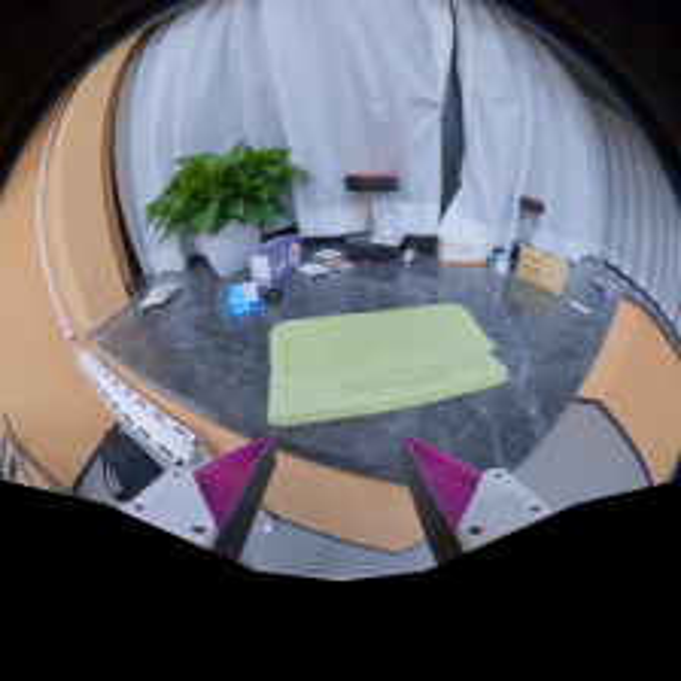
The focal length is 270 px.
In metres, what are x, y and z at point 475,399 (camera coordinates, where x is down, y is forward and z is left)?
(0.088, 0.349, -0.198)

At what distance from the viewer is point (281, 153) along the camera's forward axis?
0.607 meters

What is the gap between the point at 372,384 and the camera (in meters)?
0.356

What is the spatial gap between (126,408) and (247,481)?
2.093 feet

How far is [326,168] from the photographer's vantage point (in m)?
0.701

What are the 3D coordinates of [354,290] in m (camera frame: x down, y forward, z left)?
(-0.118, 0.630, -0.032)

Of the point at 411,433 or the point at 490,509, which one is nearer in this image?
the point at 490,509

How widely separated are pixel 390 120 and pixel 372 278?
0.478 metres

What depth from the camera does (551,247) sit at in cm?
87.6

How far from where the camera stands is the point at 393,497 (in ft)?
1.349

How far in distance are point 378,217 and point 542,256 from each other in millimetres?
553

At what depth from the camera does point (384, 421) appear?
1.097 feet

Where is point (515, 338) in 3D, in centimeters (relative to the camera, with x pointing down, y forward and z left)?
(-0.1, 45.8, -35.5)

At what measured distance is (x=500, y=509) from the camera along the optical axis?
2.68 inches

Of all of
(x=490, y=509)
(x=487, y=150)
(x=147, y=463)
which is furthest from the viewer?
(x=147, y=463)

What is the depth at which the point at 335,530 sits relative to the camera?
713 millimetres

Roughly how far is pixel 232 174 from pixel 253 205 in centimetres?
11.0

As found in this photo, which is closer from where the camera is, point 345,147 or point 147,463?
point 345,147

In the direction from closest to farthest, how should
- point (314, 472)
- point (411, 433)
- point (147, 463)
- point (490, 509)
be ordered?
point (490, 509) < point (411, 433) < point (314, 472) < point (147, 463)

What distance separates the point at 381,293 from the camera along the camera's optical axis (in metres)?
0.616

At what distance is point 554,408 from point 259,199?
80.9cm

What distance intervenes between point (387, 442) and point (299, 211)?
75.2 centimetres

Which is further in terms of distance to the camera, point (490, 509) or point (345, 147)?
point (345, 147)
